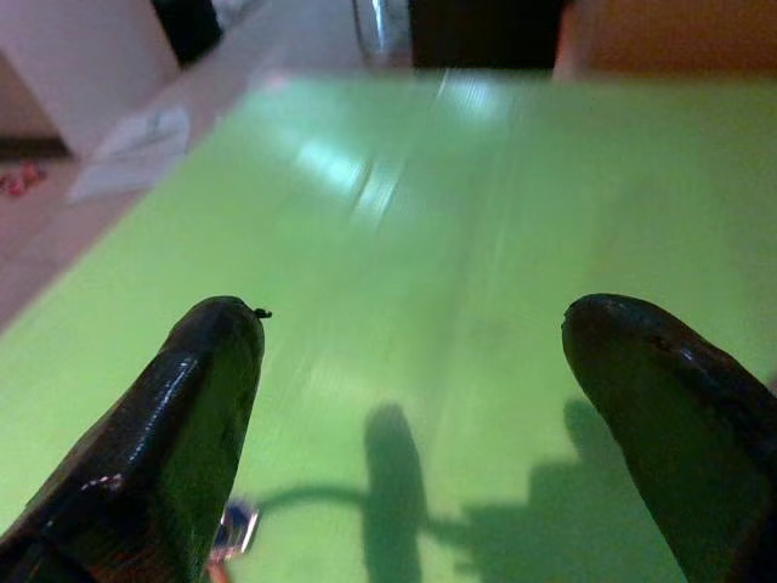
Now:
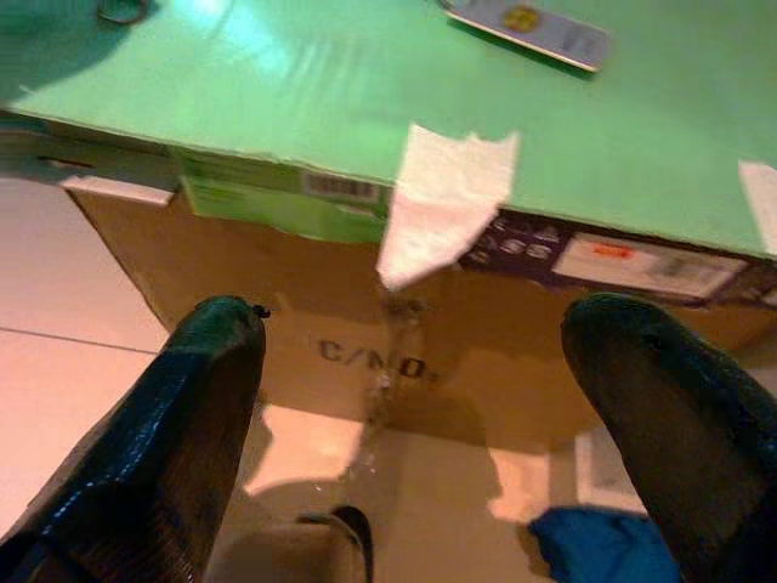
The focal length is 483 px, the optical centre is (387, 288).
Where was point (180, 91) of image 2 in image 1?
out of view
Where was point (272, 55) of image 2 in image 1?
out of view
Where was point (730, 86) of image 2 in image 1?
out of view
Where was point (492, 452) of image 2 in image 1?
out of view
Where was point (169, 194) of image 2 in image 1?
out of view
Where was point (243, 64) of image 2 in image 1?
out of view
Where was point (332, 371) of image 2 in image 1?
out of view
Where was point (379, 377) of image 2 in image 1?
out of view
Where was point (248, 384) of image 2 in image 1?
on the gripper
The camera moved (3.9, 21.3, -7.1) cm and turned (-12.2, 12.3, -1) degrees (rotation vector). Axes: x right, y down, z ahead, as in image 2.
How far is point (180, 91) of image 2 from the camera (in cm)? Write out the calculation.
Match in image 1: out of view, so can't triangulate
Estimated depth ≈ 20.6 cm
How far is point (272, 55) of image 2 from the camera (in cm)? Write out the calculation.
Match in image 1: out of view, so can't triangulate
Estimated depth ≈ 22.5 cm
